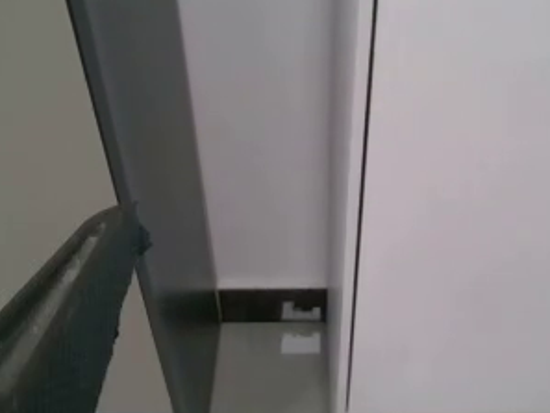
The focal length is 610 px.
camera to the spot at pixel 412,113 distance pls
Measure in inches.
The depth is 15.8 inches.

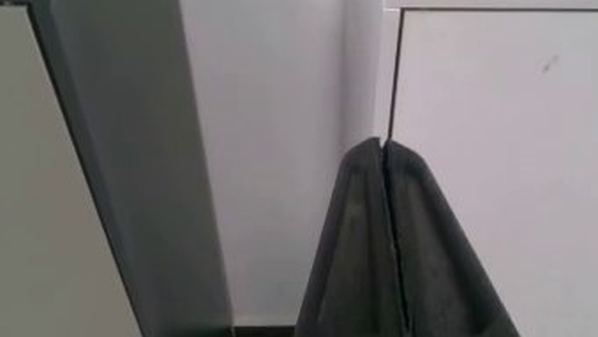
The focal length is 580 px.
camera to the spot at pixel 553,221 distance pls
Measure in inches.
The depth is 14.4 inches.

